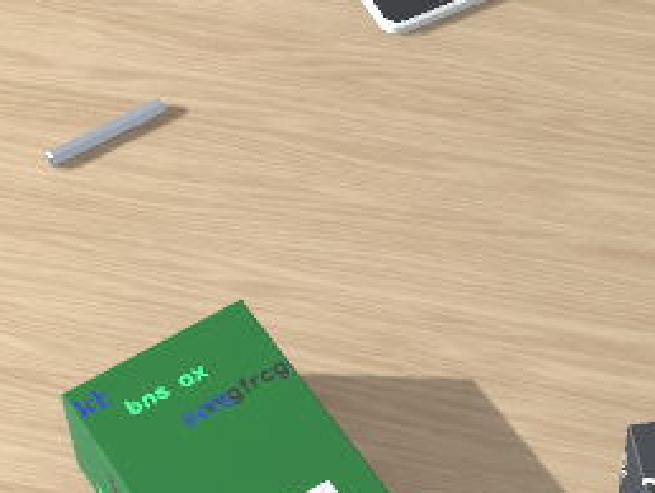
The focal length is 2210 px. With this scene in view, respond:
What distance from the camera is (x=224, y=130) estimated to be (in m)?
1.127

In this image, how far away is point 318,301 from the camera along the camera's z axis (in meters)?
1.061

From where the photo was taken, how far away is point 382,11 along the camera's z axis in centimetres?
116.3

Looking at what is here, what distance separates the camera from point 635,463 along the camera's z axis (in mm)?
921

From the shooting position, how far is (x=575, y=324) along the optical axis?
104.7 cm

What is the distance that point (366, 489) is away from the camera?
92.9 cm
